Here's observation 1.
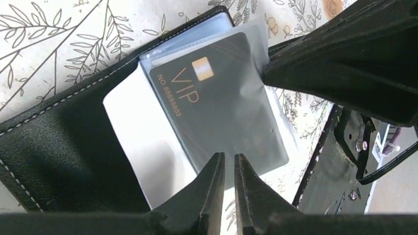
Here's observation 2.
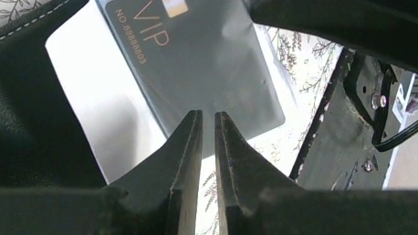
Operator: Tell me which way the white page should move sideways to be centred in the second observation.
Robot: Right.
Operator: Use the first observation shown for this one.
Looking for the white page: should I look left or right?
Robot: Left.
